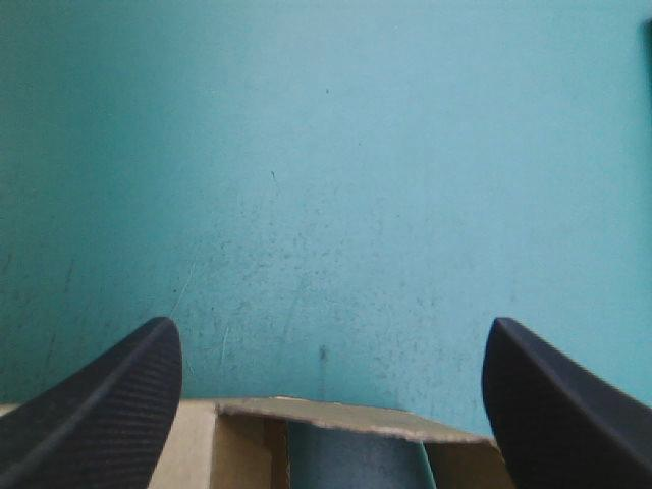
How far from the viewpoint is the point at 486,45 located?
0.456m

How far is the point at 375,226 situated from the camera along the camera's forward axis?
0.400 metres

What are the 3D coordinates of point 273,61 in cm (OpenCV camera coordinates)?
(-4.5, -13.8, 43.7)

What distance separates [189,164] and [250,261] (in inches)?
3.71

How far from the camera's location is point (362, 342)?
14.66 inches

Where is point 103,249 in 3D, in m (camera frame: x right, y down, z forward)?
(-0.168, 0.021, 0.384)

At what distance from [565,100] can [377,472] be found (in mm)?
341

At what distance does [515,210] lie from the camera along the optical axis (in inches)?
16.12

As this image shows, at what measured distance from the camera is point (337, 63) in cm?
44.0

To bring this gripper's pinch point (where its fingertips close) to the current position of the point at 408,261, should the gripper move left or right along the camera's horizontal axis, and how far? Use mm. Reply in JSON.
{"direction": "right", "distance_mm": 63}

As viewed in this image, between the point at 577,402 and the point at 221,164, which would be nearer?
the point at 577,402

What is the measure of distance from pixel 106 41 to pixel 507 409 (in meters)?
0.441

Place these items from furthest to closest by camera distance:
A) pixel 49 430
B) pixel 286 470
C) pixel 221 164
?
pixel 221 164, pixel 286 470, pixel 49 430

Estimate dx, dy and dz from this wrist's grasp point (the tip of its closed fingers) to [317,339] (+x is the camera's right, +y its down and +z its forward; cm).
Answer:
(-0.7, 5.6, 25.0)

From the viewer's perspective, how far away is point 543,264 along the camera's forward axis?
1.301ft

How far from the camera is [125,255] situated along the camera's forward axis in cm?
38.3

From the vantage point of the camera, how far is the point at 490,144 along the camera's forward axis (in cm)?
42.6

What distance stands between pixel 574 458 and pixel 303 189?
13.16 inches

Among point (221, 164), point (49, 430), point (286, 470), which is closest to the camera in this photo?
point (49, 430)

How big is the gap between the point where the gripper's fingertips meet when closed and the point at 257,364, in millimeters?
258

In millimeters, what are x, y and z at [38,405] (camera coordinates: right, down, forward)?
(-46, 29, 81)

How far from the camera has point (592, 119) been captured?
1.435 ft

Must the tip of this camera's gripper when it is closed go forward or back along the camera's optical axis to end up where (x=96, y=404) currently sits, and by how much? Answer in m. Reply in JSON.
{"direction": "back", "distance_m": 0.041}

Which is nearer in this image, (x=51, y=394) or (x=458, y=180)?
(x=51, y=394)

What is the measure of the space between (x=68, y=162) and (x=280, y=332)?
0.215m

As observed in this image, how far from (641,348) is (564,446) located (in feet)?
1.176

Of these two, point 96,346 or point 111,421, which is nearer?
point 111,421
